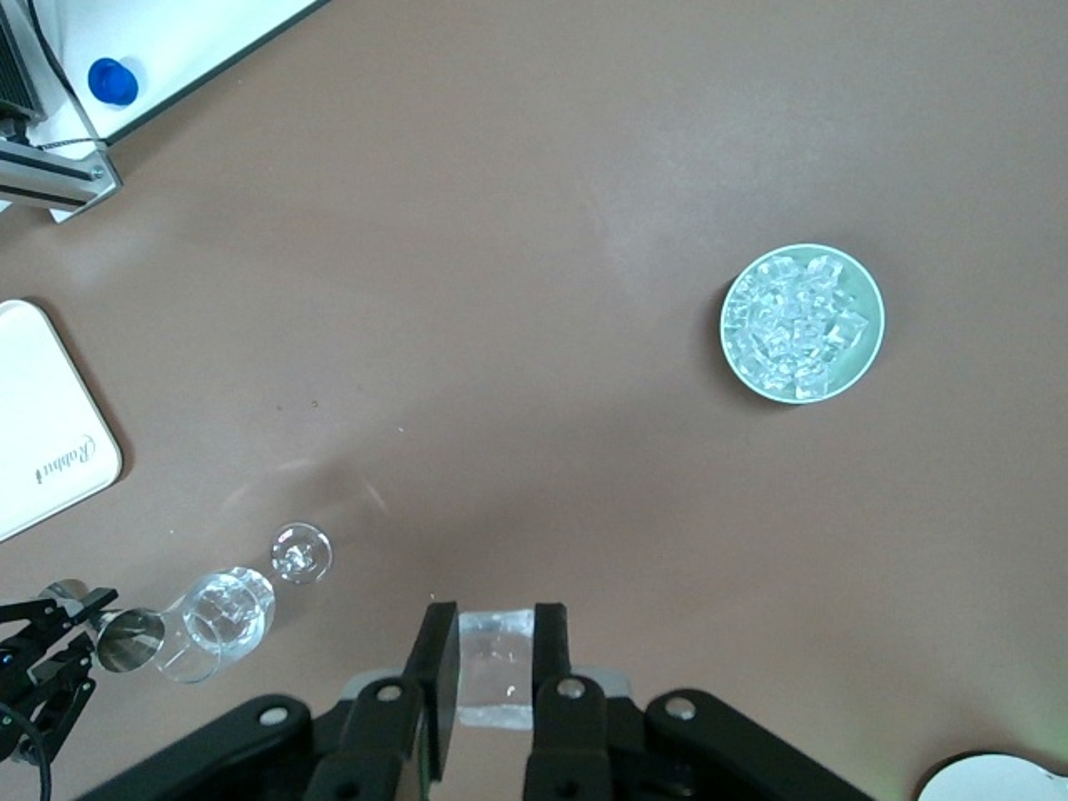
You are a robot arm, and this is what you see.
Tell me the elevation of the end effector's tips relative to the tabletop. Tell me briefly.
The drop is 0.471 m.
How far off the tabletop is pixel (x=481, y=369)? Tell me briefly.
It's 0.000 m up.
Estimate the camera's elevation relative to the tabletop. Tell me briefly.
It's 0.622 m up.
